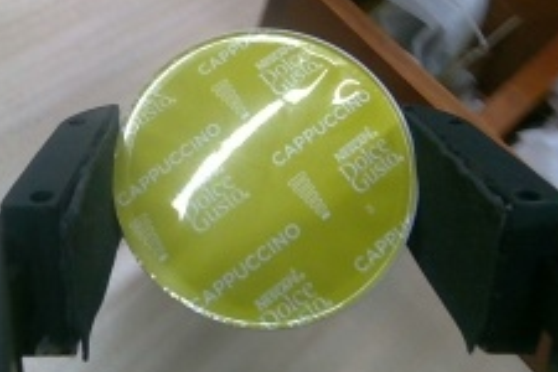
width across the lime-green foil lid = 4.5 cm
